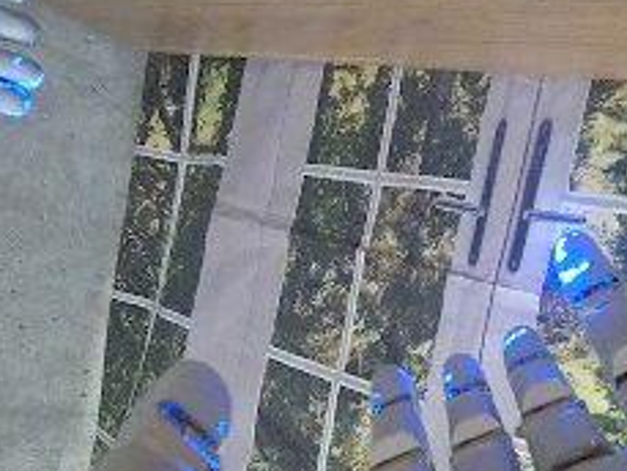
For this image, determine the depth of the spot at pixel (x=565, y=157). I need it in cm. Approximately 49.9 centimetres.
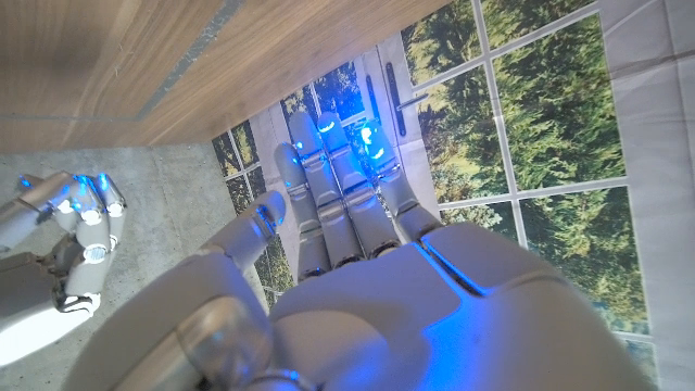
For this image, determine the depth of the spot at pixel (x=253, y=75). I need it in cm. Approximately 44.0 centimetres.
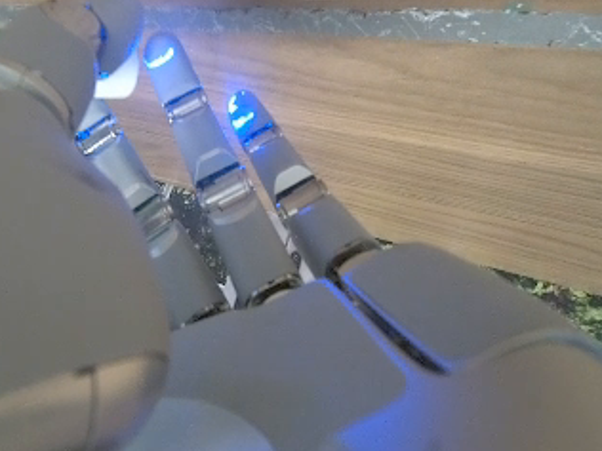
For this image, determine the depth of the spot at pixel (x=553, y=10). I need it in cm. Approximately 21.3 centimetres.
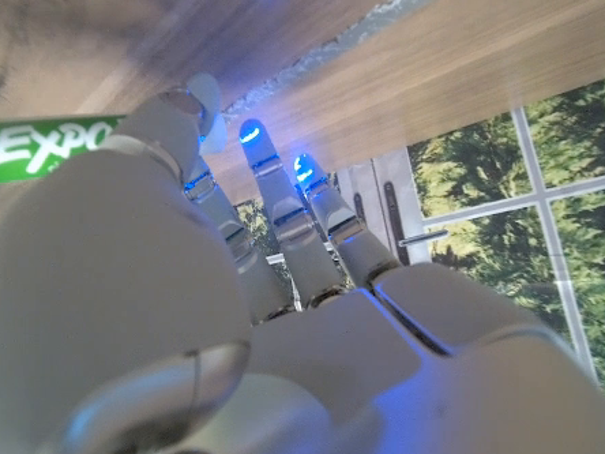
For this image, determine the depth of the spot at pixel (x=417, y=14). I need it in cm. Approximately 16.5 centimetres.
